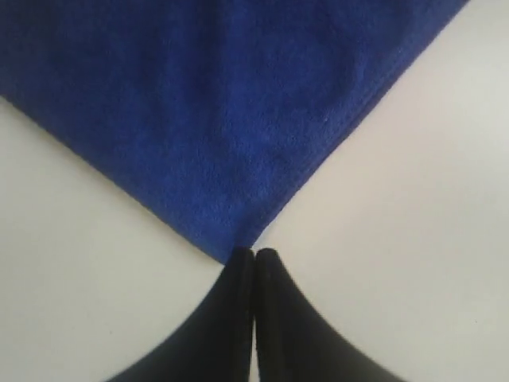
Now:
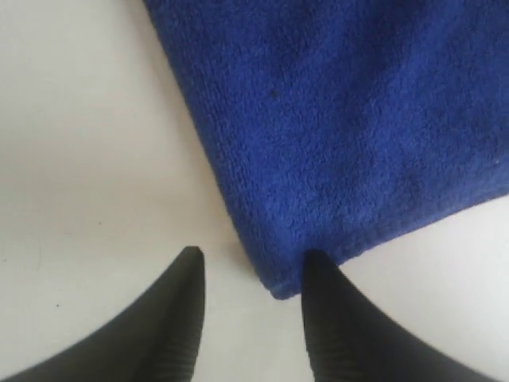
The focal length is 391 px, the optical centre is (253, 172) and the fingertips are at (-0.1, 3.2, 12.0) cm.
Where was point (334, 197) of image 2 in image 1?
[237, 192]
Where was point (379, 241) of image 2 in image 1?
[282, 203]
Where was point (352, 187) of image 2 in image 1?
[245, 180]
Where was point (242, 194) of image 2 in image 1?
[178, 218]
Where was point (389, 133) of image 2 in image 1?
[246, 139]
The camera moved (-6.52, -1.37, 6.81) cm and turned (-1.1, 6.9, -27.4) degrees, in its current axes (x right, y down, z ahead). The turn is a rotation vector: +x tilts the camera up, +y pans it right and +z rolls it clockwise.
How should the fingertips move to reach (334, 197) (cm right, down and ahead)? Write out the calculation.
Same point in image 1: (237, 192)
Lens distortion: small
Corrected for the turn = (237, 192) rotated by (1.1, -6.9, 27.4) degrees = (185, 164)
Disparity in x = 185 - 334 = -149 px
Pixels from centre = 185 - 253 = -68 px
Depth = (focal length * move right - pixels from centre * move ahead) / disparity = (391 * (-6.52) - (-68) * 6.81) / (-149) = (-2549.32 - (-463.08)) / (-149) = -2086.24 / (-149) = 14.0 cm
Right of the camera = (x - centre x) * depth / focal length = (334 - 253) * 14.0 / 391 = 2.9 cm
Down from the camera = (y - centre y) * depth / focal length = (197 - 172) * 14.0 / 391 = 0.9 cm
Offset = (right, down, depth) - fingertips = (2.9, 0.9, 14.0) - (-0.1, 3.2, 12.0) = (3.0, -2.3, 2.0) cm
Between the fingers? no
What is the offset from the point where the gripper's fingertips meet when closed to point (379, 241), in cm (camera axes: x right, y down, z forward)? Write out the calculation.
Same point in image 1: (282, 203)
Lens distortion: small
Corrected for the turn = (282, 203) rotated by (1.1, -6.9, 27.4) degrees = (221, 195)
Disparity in x = 221 - 379 = -158 px
Pixels from centre = 221 - 253 = -32 px
Depth = (focal length * move right - pixels from centre * move ahead) / disparity = (391 * (-6.52) - (-32) * 6.81) / (-158) = (-2549.32 - (-217.92)) / (-158) = -2331.4 / (-158) = 14.8 cm
Right of the camera = (x - centre x) * depth / focal length = (379 - 253) * 14.8 / 391 = 4.8 cm
Down from the camera = (y - centre y) * depth / focal length = (241 - 172) * 14.8 / 391 = 2.6 cm
Offset = (right, down, depth) - fingertips = (4.8, 2.6, 14.8) - (-0.1, 3.2, 12.0) = (4.9, -0.6, 2.8) cm
Between the fingers? no
